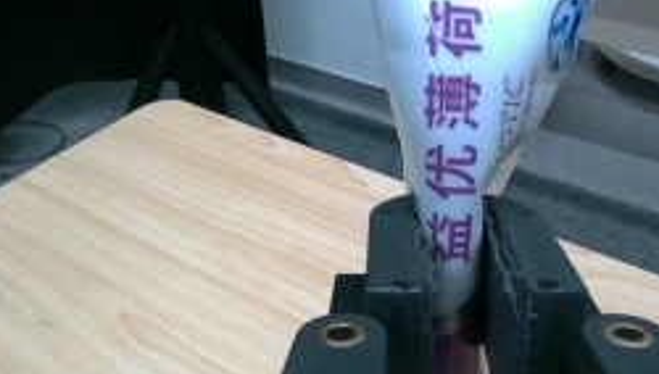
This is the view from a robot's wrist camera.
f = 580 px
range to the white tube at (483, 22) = 80mm
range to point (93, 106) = 1771mm
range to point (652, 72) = 1543mm
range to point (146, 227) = 387mm
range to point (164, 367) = 300mm
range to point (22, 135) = 1668mm
